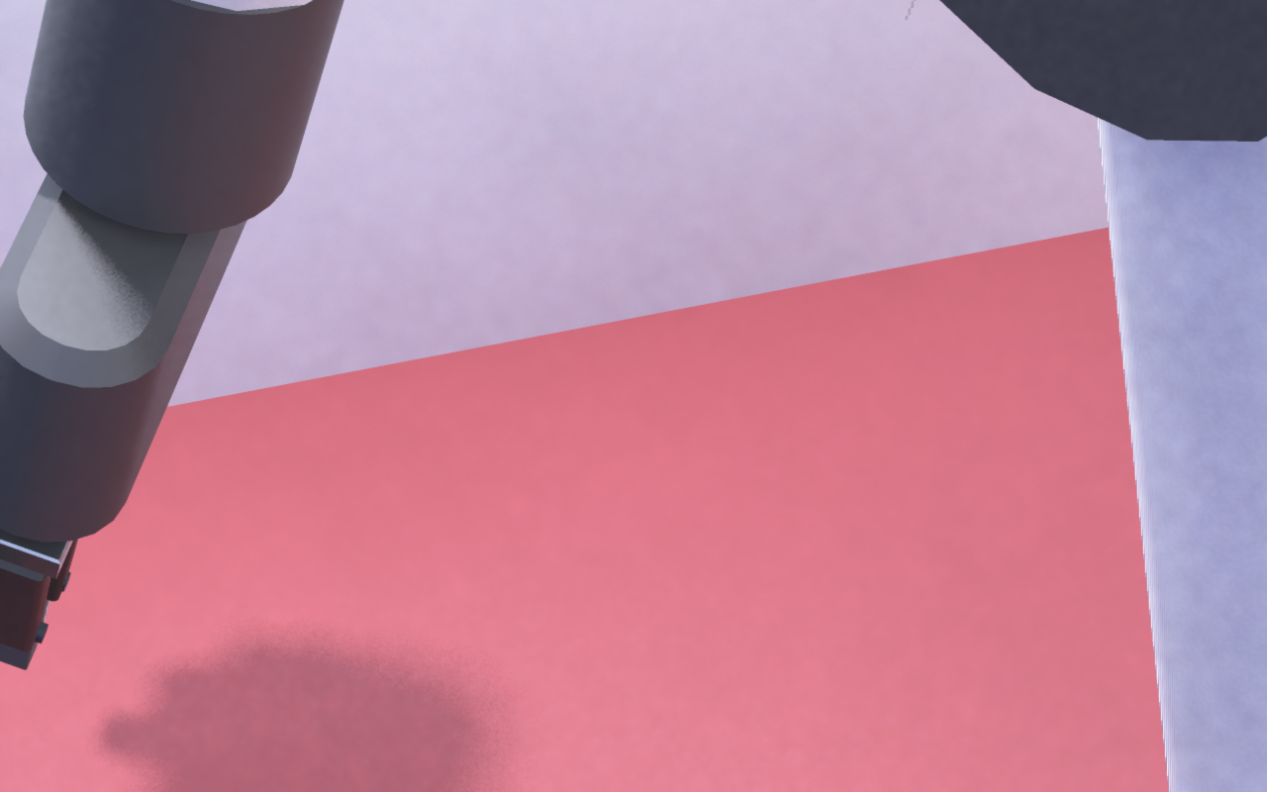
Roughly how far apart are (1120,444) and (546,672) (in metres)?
0.171

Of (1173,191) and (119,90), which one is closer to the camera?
(1173,191)

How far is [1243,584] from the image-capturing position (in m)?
0.507

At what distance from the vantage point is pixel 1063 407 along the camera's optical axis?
96.5 cm

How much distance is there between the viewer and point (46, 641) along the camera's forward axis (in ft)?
2.998

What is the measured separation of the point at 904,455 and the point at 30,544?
30.7 centimetres

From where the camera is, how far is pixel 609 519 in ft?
3.082

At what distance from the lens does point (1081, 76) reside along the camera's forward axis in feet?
1.482

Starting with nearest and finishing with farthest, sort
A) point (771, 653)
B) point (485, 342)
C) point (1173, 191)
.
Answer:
point (1173, 191) < point (771, 653) < point (485, 342)

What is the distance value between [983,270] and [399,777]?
24.1 centimetres

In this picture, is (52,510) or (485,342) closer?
(52,510)

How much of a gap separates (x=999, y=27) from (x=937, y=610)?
468mm

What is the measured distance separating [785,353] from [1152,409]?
1.582ft

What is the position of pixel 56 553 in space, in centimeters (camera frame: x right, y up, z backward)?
(-11.6, -3.2, -71.6)

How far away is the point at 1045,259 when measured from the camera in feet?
3.311

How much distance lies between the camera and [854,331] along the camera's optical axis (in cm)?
99.0

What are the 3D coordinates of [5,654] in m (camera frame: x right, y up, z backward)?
(-0.139, -0.057, -0.790)

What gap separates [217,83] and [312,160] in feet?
0.876

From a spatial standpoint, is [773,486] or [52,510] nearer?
[52,510]

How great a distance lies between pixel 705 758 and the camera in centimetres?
87.8

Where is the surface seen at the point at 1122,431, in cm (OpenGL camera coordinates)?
(13.2, -0.9, -95.7)

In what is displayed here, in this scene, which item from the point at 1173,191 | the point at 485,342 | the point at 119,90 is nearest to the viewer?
the point at 1173,191

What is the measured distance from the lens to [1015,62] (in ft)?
1.503
